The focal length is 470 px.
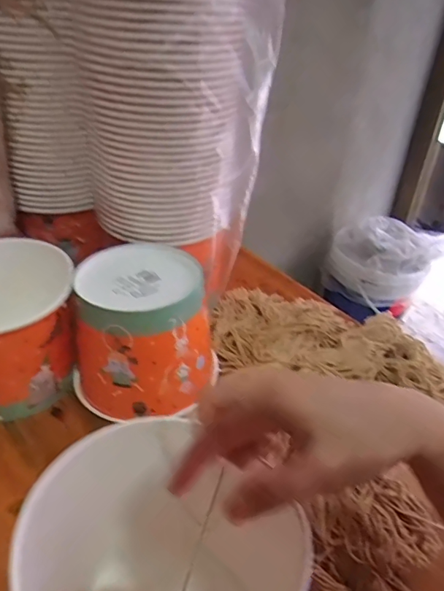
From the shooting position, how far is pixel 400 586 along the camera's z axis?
37.7 centimetres

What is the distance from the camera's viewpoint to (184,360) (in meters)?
0.476

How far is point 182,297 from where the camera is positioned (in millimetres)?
463

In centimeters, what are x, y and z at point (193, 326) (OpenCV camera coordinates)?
(-2.9, 3.1, 47.1)

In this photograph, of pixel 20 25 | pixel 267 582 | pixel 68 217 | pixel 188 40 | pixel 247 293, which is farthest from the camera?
pixel 247 293

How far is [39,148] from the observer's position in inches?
22.04

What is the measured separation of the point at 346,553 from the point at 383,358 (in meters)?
0.228

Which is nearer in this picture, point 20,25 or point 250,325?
point 20,25

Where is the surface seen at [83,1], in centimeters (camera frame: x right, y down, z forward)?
(-13.6, -28.9, 46.1)

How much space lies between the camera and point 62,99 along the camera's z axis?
52.3 cm

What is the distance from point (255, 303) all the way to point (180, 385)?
0.657 ft

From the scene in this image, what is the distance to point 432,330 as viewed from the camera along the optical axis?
1744mm

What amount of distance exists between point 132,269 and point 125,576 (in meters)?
0.285

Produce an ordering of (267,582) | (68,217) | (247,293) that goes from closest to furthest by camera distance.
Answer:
(267,582), (68,217), (247,293)

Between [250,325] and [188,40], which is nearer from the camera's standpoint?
[188,40]

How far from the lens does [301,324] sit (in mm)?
575

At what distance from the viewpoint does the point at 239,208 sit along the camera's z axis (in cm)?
57.1

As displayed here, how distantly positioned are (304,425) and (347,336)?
330 mm

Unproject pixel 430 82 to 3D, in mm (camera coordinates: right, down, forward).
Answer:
(723, -741, 1628)

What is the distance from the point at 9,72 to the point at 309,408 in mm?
484

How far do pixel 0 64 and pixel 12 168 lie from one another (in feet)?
0.380

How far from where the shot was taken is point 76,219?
613 millimetres
